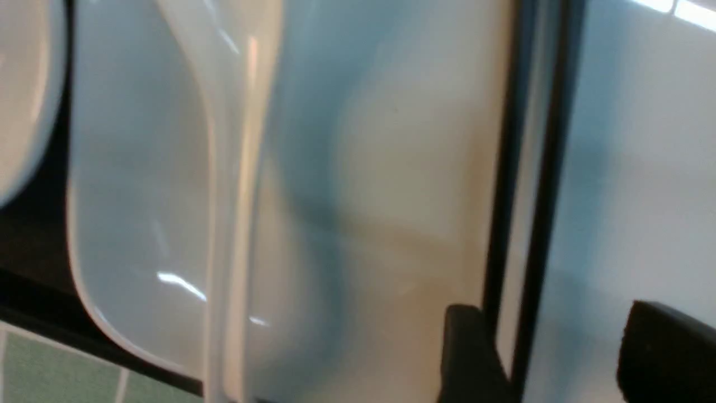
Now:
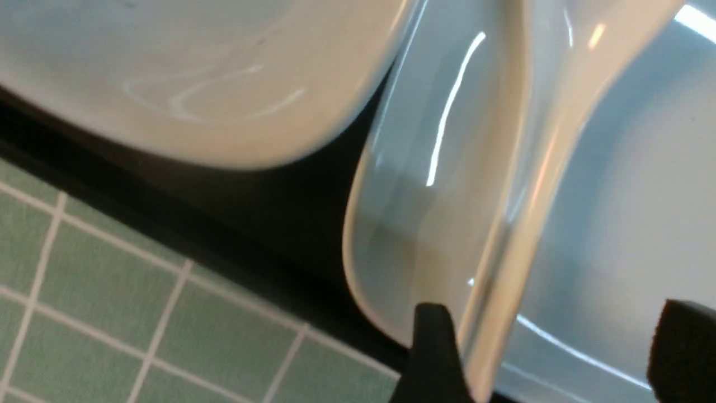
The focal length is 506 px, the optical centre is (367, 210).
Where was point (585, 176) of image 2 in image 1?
[313, 174]
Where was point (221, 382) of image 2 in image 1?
out of view
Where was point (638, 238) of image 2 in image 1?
[382, 228]
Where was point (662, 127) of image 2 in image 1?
[370, 114]
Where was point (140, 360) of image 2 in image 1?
out of view
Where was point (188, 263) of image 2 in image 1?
out of view
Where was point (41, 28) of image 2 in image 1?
out of view
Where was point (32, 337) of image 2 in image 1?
out of view
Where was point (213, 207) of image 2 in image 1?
out of view
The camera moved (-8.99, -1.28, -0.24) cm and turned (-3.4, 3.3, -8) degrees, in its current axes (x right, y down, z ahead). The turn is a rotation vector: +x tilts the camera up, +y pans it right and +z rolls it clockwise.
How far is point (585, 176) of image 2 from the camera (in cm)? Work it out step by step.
In image 1: (313, 174)
Lens distortion: small
With the camera's turn undone = (313, 174) rotated by (3.4, -3.3, 8) degrees = (291, 134)
Parallax in x = 291 - 585 = -294 px
Pixels from centre = 291 - 367 = -76 px
Depth = (focal length * move right - pixels from centre * move ahead) / parallax = (506 * (-8.99) - (-76) * (-0.24)) / (-294) = (-4548.94 - 18.24) / (-294) = -4567.18 / (-294) = 15.5 cm
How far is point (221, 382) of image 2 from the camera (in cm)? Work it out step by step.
In image 1: out of view, so can't triangulate
Estimated depth: about 19.8 cm
